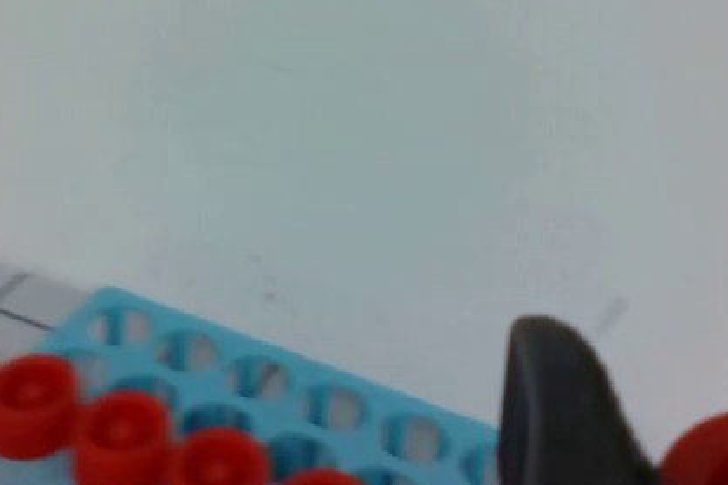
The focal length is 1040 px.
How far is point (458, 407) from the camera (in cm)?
40.9
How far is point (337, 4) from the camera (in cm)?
37.0
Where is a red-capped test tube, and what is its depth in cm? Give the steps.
Pixel: (219, 470)
Opposite edges: (169, 468), (269, 468)
Apparent size = 269 − 169 = 100 px
Physical size ≈ 2.8 cm
Depth = focal length × physical size / apparent size = 1040 × 2.8 / 100 = 29.1 cm
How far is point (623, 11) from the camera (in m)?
0.329
